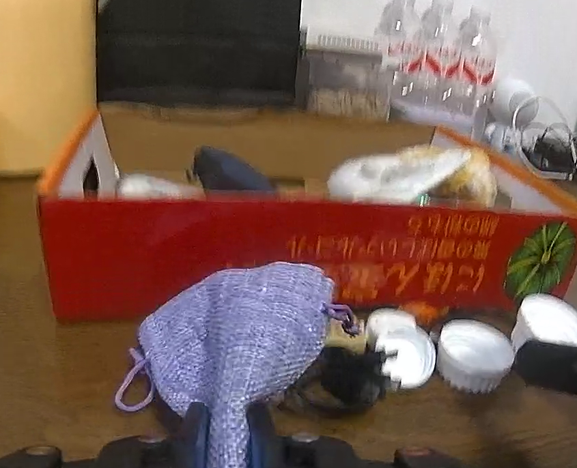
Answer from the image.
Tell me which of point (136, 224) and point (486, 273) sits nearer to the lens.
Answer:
point (136, 224)
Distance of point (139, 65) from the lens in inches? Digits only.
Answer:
22.6
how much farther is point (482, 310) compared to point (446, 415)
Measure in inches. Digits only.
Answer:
3.5
